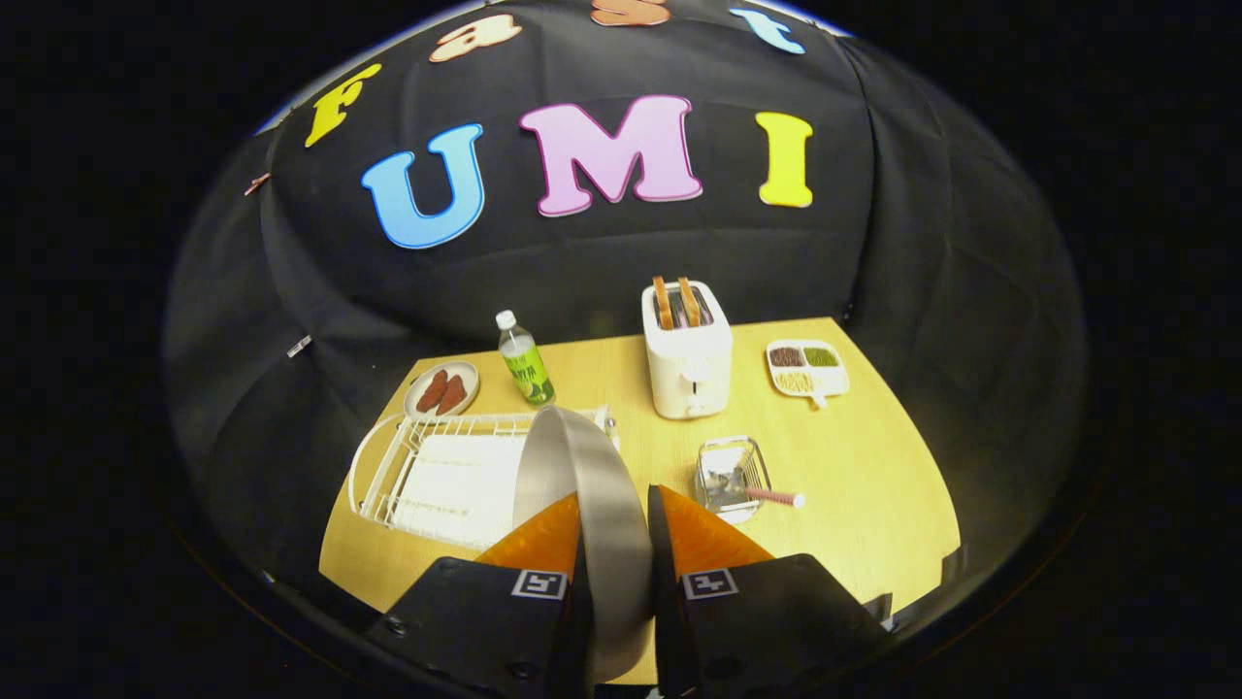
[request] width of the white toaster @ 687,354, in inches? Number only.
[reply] 4.6
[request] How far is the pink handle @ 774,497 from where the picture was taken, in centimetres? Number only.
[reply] 26.6
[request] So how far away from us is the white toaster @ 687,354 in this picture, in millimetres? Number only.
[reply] 398
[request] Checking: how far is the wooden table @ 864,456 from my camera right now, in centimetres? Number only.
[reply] 35.8
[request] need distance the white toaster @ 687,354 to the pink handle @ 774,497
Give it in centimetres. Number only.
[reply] 22.3
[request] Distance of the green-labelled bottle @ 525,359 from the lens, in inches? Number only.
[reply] 18.7
